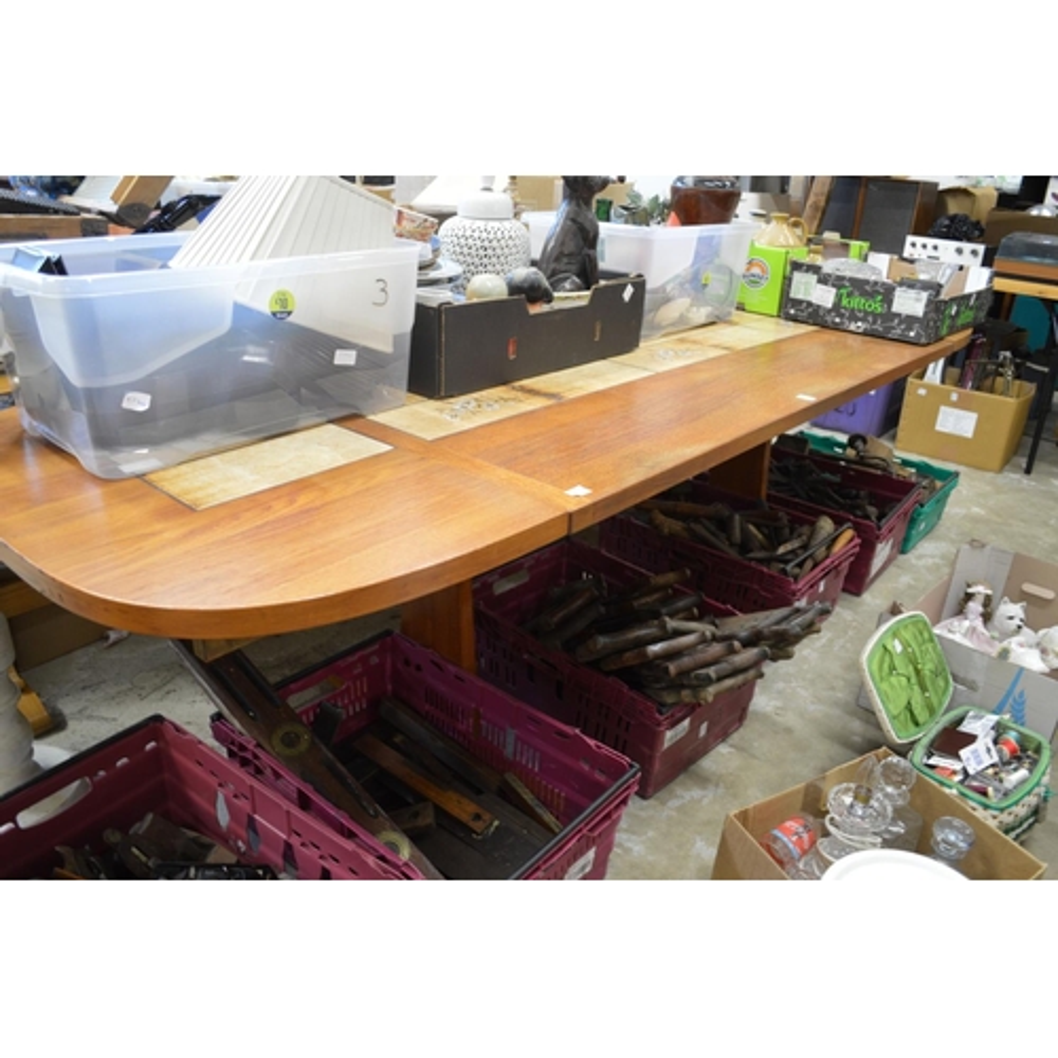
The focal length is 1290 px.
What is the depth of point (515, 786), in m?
1.87
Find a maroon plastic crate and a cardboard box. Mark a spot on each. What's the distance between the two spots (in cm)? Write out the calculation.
Maroon plastic crate: at (479, 731), depth ~ 192.6 cm
Cardboard box: at (811, 798), depth ~ 192.1 cm
Difference in the image plane ~ 50.6 cm
Depth difference = 192.6 - 192.1 = 0.5 cm
Total distance = sqrt(difference in the image plane**2 + depth difference**2) = sqrt(50.6**2 + 0.5**2) = 50.6 cm
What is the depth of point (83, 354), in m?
1.46
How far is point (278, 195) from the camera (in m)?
1.63
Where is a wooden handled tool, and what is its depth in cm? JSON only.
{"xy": [297, 748], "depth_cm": 174.5}
